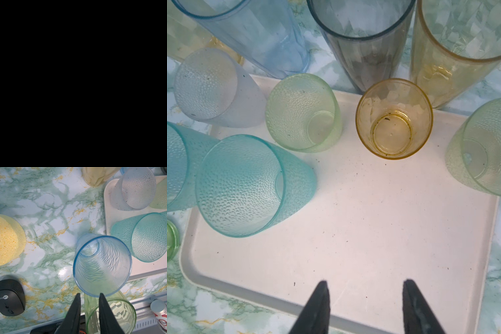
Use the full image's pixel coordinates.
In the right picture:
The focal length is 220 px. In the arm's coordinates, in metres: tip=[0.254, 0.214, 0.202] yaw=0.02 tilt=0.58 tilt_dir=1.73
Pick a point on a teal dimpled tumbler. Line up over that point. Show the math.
Teal dimpled tumbler: at (243, 187)
Spot straight below the gripper: (375, 225)
Error right in the image ≈ -0.106 m
Error up in the image ≈ 0.044 m
Image right, in the arm's axes = (cos(yaw), sin(yaw)) = (cos(0.02), sin(0.02)) = (1.000, 0.020)
Image up, in the arm's axes = (-sin(yaw), cos(yaw)) = (-0.020, 1.000)
Move = error right × image right + error up × image up = -0.106 × (1.000, 0.020) + 0.044 × (-0.020, 1.000) = (-0.107, 0.042) m
Goal = tip + move = (0.254, 0.214) + (-0.107, 0.042) = (0.147, 0.256) m
Distance to move = √((-0.107)² + 0.042²) = 0.115 m
Lined up already (within 0.02 m)? 0.115 ≥ 0.02, so no
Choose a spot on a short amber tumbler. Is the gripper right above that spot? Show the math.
Short amber tumbler: at (394, 118)
Spot straight below the gripper: (375, 225)
Error right in the image ≈ 0.026 m
Error up in the image ≈ 0.127 m
Image right, in the arm's axes = (cos(yaw), sin(yaw)) = (cos(0.02), sin(0.02)) = (1.000, 0.020)
Image up, in the arm's axes = (-sin(yaw), cos(yaw)) = (-0.020, 1.000)
Move = error right × image right + error up × image up = 0.026 × (1.000, 0.020) + 0.127 × (-0.020, 1.000) = (0.023, 0.128) m
Goal = tip + move = (0.254, 0.214) + (0.023, 0.128) = (0.277, 0.342) m
Distance to move = √(0.023² + 0.128²) = 0.130 m
Lined up (within 0.02 m)? 0.130 ≥ 0.02, so no
